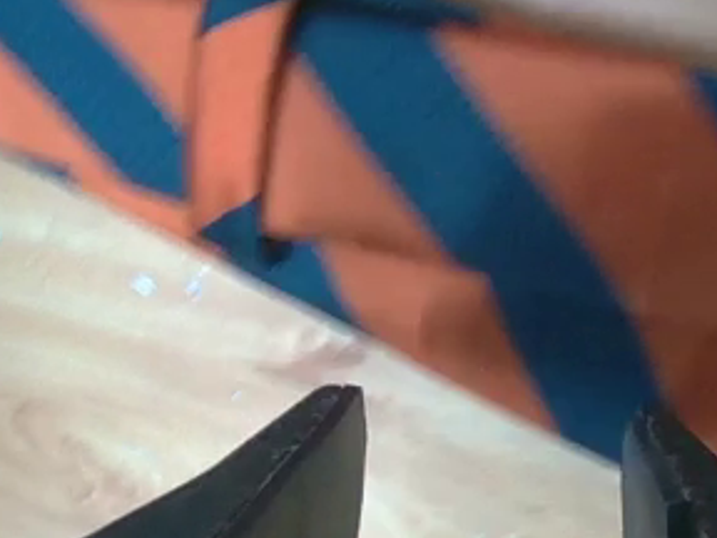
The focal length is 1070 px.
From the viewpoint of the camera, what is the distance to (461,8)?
146 millimetres

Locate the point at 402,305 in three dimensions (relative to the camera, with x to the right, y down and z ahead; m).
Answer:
(0.007, 0.006, 0.164)

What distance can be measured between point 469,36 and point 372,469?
8.1 cm

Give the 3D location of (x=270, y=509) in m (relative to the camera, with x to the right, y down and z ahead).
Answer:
(-0.008, 0.023, 0.104)

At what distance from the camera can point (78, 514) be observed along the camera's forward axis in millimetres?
233

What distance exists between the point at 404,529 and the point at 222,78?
0.275 feet

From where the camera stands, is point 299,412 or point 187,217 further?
point 187,217

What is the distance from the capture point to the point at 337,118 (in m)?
0.15

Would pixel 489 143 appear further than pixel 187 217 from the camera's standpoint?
No

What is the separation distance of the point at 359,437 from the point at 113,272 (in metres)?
0.07

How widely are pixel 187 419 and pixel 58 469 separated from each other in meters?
0.04

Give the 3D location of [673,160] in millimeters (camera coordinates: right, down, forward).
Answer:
(41, -14, 134)

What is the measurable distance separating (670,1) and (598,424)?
0.06 metres

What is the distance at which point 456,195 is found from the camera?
0.15 m

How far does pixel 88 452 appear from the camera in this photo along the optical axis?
8.80 inches

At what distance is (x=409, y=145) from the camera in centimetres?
15.2

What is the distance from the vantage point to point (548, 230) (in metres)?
0.15

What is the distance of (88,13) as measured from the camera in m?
0.17

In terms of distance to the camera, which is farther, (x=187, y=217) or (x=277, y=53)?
(x=187, y=217)

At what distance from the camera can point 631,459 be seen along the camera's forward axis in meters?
0.12
